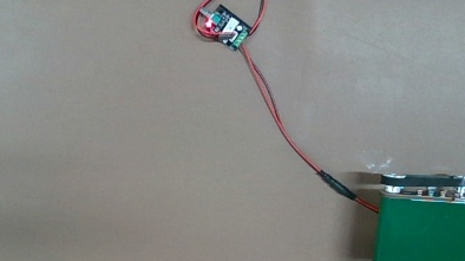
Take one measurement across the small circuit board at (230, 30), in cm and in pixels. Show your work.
Physical size ≈ 4.8 cm
Edge pixels: (211, 15), (243, 40)
Size in the image = sqrt((243 - 211)^2 + (40 - 15)^2) = 41 px
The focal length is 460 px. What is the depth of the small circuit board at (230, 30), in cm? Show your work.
Depth = focal length * physical size / size in the image = 460 * 4.8 / 41 = 53.9 cm
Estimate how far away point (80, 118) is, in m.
0.58
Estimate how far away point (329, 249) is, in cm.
61.6
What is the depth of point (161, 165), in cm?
59.3
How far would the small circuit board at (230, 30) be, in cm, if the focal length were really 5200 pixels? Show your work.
Depth = focal length * physical size / size in the image = 5200 * 4.8 / 41 = 608.8 cm
